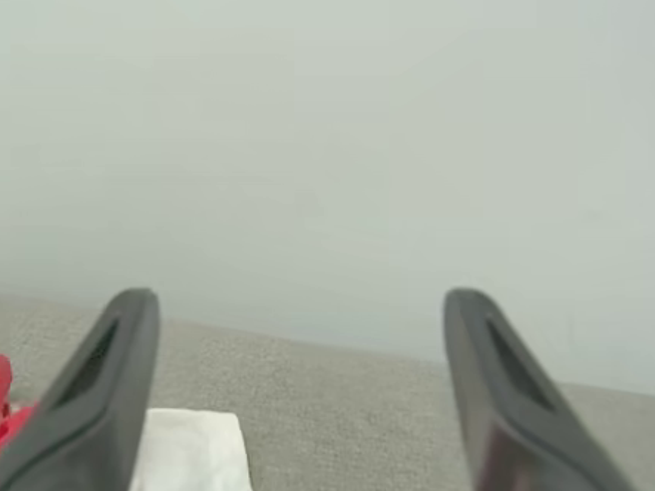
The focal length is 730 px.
How far does the surface at (476,160) lie from the point of view of this shot? In mm, please.
Answer:
Maybe 617 millimetres.
How far does the surface at (119,469) lie from the point of view of this shot? In mm, please.
Answer:
Its depth is about 85 millimetres.
I want to know how far the surface at (586,475) is from the camera. In mm, please.
Answer:
It's about 74 millimetres away.
I need to know which of the surface at (15,234) and the surface at (175,465) is farther from the camera.
Answer:
Farther: the surface at (15,234)
please estimate depth for the surface at (243,451)
In mm, please.
Answer:
337 millimetres.
